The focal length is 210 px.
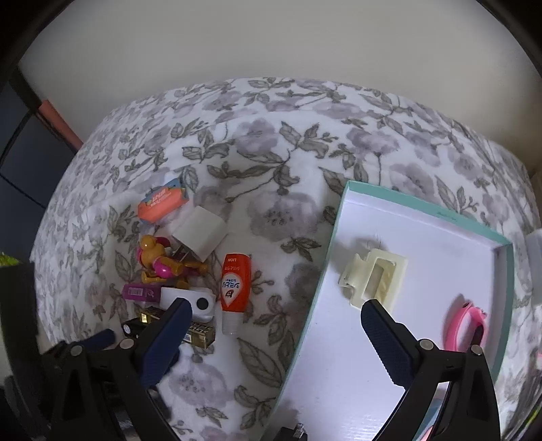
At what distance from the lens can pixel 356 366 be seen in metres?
0.145

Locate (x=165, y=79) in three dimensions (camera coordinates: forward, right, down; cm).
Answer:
(37.6, -29.2, -42.6)

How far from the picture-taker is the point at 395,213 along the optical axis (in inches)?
7.29

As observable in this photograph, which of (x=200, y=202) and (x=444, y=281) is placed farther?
(x=200, y=202)

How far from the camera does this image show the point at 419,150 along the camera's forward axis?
0.211 m

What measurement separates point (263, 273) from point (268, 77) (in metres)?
0.372

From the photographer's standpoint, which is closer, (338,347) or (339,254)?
(338,347)

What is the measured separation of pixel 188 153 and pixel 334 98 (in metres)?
0.240

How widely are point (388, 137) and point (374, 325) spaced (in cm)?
24.5

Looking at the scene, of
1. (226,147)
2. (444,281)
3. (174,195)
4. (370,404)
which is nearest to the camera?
(370,404)

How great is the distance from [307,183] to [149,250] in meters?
0.179

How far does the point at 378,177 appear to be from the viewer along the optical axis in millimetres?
206

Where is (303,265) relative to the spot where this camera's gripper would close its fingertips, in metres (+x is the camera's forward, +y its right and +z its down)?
(0.059, 0.025, -0.012)

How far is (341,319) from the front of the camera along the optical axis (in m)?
0.163

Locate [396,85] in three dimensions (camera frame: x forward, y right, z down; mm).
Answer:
(247, 215, -272)

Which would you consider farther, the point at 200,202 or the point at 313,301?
the point at 200,202

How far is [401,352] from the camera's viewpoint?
0.064 metres

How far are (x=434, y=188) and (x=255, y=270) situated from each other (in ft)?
0.747

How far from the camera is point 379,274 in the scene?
149 mm

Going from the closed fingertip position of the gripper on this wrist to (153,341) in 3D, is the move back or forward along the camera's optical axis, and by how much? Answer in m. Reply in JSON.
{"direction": "back", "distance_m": 0.063}

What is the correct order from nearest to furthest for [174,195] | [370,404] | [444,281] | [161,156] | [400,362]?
[400,362], [370,404], [444,281], [174,195], [161,156]

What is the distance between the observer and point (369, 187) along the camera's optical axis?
0.571 feet

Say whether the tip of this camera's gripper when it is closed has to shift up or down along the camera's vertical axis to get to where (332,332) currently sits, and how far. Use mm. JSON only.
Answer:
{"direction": "down", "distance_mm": 43}

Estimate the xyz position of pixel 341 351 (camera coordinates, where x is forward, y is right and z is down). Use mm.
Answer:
(153, 57, 96)

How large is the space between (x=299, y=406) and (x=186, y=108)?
494 millimetres

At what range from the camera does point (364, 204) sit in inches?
7.64

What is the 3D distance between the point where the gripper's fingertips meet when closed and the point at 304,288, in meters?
0.059
